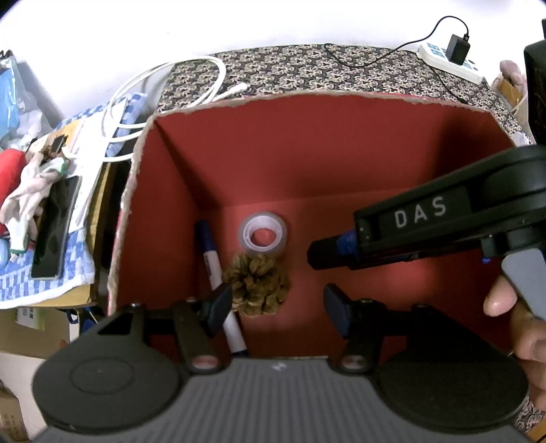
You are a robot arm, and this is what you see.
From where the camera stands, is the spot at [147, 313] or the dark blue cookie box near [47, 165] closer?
I can't find the dark blue cookie box in this picture.
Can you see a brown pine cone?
yes
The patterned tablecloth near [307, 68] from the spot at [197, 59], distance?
approximately 23.1 cm
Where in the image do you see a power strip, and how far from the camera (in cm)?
[450, 61], 39.0 cm
